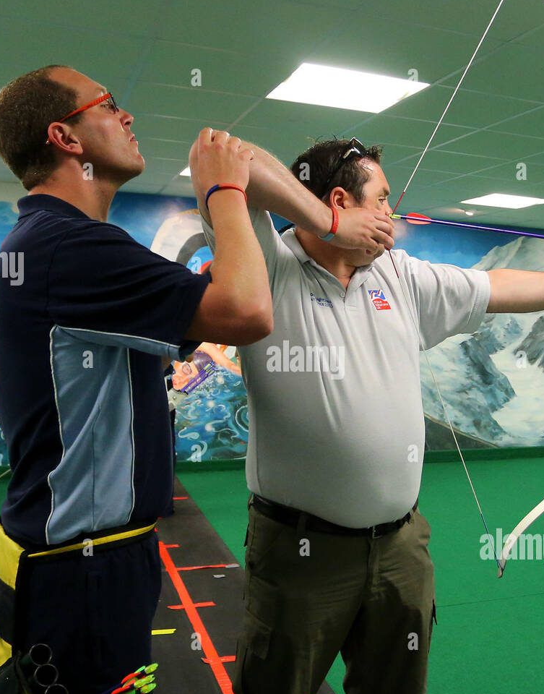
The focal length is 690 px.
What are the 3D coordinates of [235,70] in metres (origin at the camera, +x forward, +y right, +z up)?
(3.57, -0.18, 1.38)

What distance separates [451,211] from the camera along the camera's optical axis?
740 cm

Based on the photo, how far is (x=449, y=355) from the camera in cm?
777

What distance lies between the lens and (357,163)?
4.68 ft

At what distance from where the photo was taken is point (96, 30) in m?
3.13

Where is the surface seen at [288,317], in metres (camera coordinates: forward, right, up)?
(1.29, 0.03, 0.05)

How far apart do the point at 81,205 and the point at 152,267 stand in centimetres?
29

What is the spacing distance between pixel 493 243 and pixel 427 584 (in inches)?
291

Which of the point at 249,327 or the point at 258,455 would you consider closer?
the point at 249,327

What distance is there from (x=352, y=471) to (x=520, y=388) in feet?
24.2

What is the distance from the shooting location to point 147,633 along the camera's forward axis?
1075mm

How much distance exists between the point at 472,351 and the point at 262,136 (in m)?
4.17

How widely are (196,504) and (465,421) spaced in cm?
387

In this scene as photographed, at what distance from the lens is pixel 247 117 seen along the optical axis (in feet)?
14.4

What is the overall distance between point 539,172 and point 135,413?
17.3 feet

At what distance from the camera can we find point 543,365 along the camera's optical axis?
26.8 ft

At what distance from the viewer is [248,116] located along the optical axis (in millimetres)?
4350

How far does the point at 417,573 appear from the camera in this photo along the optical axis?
132cm

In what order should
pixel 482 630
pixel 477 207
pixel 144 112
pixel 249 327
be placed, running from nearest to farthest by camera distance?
pixel 249 327
pixel 482 630
pixel 144 112
pixel 477 207

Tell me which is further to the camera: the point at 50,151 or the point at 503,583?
the point at 503,583

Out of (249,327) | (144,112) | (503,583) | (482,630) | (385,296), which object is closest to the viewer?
(249,327)

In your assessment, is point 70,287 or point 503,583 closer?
point 70,287

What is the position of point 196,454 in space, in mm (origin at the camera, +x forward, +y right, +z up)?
(6780, -741, -1066)
